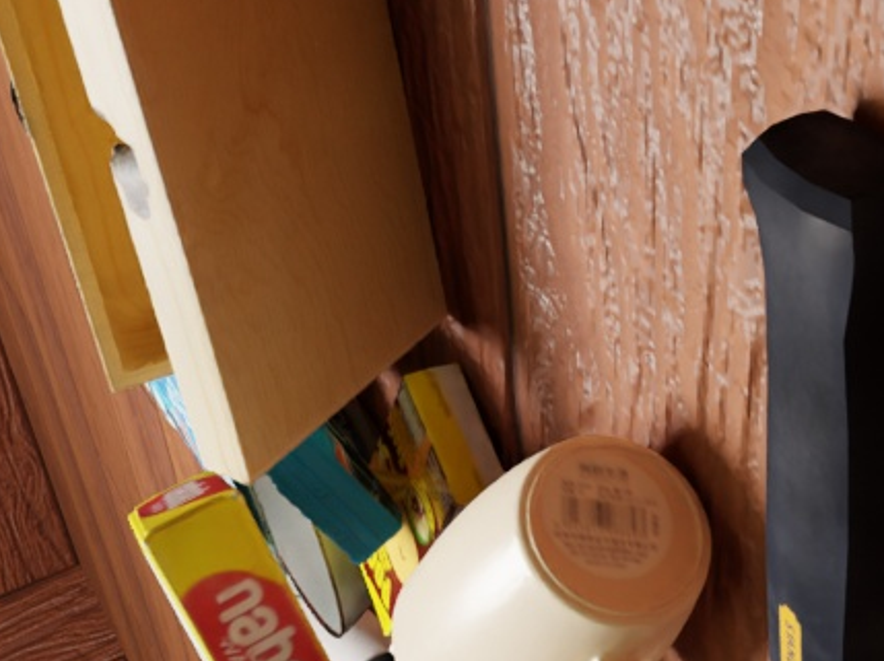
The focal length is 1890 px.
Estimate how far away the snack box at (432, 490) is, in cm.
80.7
